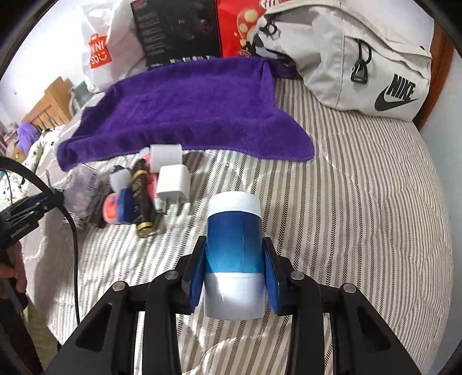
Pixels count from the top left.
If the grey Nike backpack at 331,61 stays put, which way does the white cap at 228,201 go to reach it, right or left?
Right

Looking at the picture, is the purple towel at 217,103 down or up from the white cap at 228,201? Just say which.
Up

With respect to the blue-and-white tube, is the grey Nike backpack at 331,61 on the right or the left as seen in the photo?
Right

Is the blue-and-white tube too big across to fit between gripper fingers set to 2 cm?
Yes

